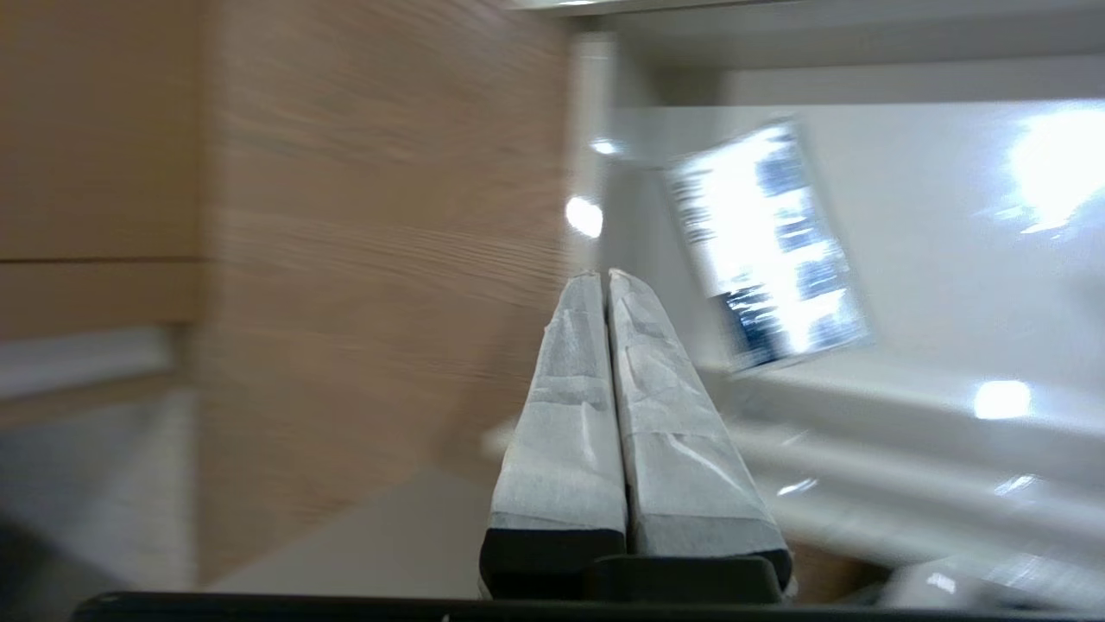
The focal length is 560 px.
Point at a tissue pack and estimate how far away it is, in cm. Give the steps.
Position in the image: (764, 250)
Opposite edges: (724, 143), (806, 353)
Size in pixels = √((806 - 724)² + (353 - 143)²) = 225 px
Actual size ≈ 18.5 cm
Depth = focal length × actual size / size in pixels = 560 × 18.5 / 225 = 46.0 cm
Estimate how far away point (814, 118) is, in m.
0.465
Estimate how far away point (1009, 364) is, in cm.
43.7
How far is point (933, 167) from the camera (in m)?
0.438
